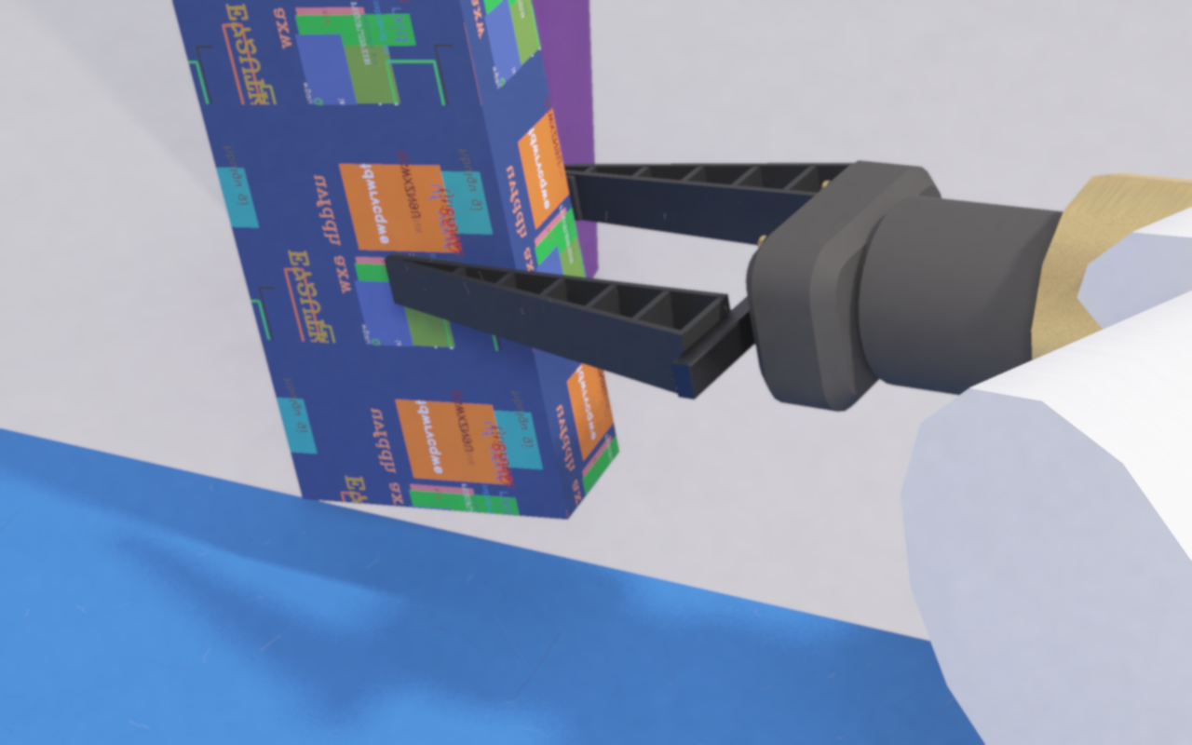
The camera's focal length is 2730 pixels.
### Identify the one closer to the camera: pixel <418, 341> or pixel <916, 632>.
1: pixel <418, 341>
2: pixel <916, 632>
1

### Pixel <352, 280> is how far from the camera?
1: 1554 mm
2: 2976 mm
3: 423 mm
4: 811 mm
4

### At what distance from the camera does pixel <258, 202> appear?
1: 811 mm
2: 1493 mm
1

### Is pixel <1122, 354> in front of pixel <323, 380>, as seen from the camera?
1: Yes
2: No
1

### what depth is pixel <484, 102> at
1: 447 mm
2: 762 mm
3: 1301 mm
2

